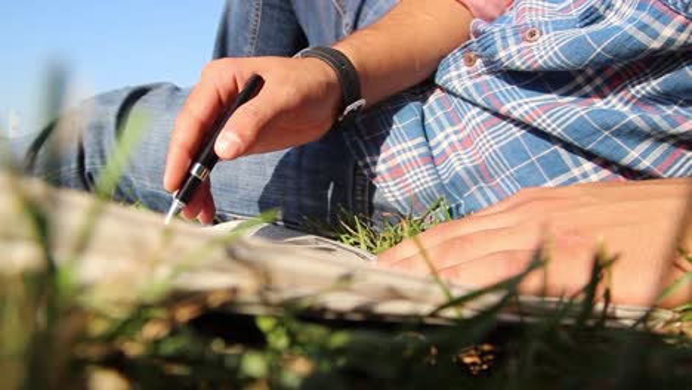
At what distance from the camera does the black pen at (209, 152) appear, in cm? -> around 74.8 cm
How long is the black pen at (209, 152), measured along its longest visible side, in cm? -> around 13.0 cm
